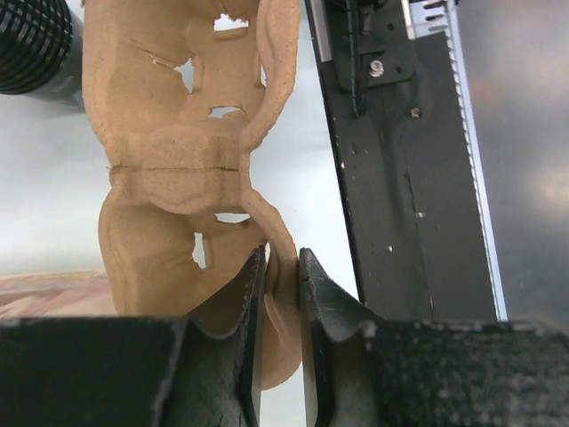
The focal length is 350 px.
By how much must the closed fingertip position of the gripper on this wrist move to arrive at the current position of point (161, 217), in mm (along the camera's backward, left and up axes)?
(-34, 65, 17)

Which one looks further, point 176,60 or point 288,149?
point 288,149

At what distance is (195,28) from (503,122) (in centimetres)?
28.2

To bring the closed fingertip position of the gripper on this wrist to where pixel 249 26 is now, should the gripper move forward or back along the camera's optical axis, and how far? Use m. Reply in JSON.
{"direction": "forward", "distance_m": 0.022}

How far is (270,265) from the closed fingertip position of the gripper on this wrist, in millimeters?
12

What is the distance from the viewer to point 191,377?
0.040m

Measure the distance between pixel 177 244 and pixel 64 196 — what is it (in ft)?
0.684

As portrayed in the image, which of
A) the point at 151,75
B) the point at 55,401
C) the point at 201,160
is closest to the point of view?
the point at 55,401

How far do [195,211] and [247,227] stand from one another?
50mm

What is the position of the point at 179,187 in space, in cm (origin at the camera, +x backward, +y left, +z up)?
(-14.8, 4.6, 1.2)

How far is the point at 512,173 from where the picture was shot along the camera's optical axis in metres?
0.315

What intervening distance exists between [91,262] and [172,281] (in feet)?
0.616

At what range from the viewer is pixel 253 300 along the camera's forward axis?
92 millimetres

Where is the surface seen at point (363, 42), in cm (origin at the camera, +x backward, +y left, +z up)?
(-31.1, -6.8, 15.6)

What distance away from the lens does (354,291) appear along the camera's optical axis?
326 mm

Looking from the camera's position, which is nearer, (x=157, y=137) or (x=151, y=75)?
(x=157, y=137)

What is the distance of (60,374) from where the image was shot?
3.1cm

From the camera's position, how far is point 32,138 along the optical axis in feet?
1.092

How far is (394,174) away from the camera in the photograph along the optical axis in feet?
1.047

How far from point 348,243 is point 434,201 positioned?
87 millimetres

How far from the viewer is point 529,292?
0.318 meters

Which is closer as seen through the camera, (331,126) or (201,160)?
(201,160)

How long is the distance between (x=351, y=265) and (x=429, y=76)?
0.616 ft

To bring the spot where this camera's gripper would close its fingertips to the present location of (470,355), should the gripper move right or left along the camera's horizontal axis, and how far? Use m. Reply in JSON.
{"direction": "right", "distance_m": 0.019}

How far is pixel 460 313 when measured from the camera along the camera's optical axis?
0.320 meters

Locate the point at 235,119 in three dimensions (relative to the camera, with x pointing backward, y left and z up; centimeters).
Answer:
(-16.4, 2.5, 4.6)

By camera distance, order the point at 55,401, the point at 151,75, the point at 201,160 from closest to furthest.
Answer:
the point at 55,401 < the point at 201,160 < the point at 151,75
